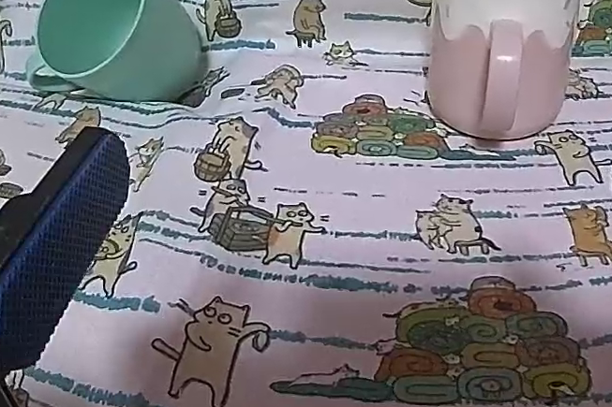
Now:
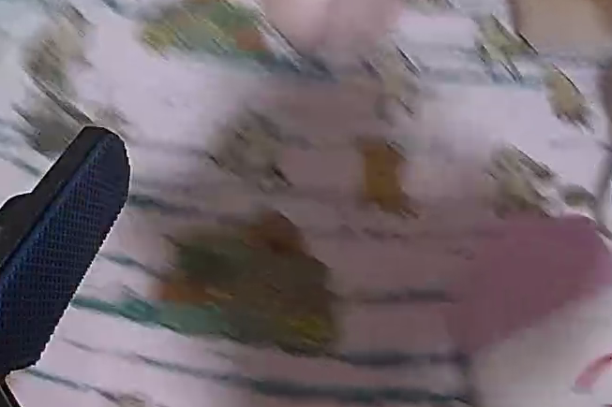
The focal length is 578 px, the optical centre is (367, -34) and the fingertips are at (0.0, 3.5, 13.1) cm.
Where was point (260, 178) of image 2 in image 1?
[469, 250]
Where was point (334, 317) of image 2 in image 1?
[581, 362]
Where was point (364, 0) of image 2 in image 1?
[542, 75]
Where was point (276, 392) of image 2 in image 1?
out of view
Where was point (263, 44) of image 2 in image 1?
[439, 141]
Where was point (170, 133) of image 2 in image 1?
[363, 220]
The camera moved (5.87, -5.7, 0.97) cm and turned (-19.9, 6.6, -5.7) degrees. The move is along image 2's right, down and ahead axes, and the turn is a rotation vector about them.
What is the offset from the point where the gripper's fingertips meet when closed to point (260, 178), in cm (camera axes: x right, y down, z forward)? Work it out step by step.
Same point in image 1: (469, 250)
Lens distortion: too large to triangulate
Estimated depth: about 25.4 cm
Right of the camera: about -5.0 cm
Down from the camera: about 9.9 cm
From the fingertips = (right, down, depth) - fingertips = (-5.0, 9.9, 25.4) - (0.0, 3.5, 13.1) = (-5.0, 6.4, 12.3) cm
Between the fingers? no
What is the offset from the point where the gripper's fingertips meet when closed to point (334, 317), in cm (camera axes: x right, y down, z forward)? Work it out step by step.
Same point in image 1: (581, 362)
Lens distortion: too large to triangulate
Estimated depth: about 20.3 cm
Right of the camera: about -1.3 cm
Down from the camera: about 14.3 cm
From the fingertips = (right, down, depth) - fingertips = (-1.3, 14.3, 20.3) - (0.0, 3.5, 13.1) = (-1.3, 10.8, 7.2) cm
Between the fingers? no
